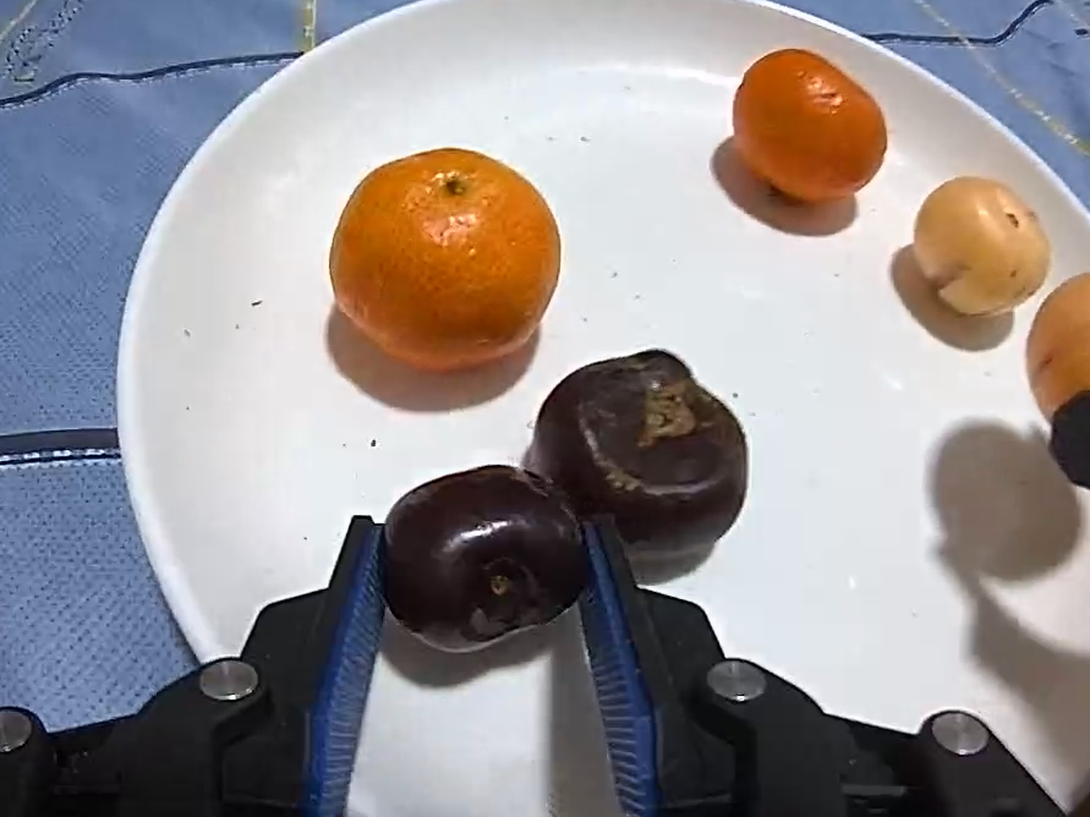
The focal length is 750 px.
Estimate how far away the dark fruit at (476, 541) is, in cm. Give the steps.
Actual span ≈ 2.6 cm
Edges: (457, 474), (503, 635)
Span in pixels = √((503 − 457)² + (635 − 474)²) = 167 px
Depth = focal length × actual span ÷ span in pixels = 750 × 2.6 ÷ 167 = 11.7 cm
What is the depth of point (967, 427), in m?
0.159
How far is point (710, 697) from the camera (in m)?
0.075
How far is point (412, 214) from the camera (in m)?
0.139
